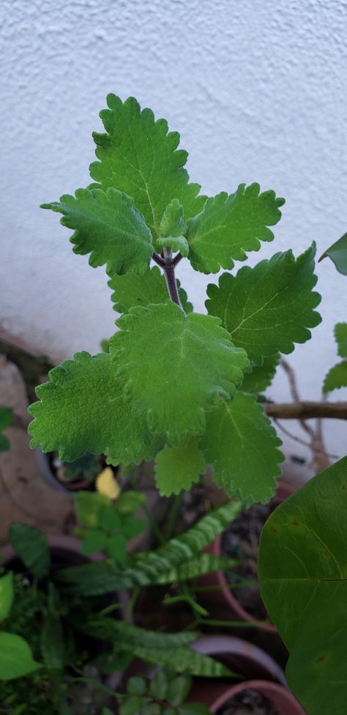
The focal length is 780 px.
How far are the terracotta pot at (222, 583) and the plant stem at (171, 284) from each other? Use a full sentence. The estimated distance from the plant stem at (171, 284) to the terracotta pot at (222, 583) is 0.450m.
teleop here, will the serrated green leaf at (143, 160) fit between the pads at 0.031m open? No
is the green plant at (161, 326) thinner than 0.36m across Yes
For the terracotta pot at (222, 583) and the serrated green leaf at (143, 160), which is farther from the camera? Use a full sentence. As for the terracotta pot at (222, 583) and the serrated green leaf at (143, 160), the farther away is the terracotta pot.
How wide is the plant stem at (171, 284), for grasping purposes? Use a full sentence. Edge to edge, the plant stem at (171, 284) spans 0.005m.
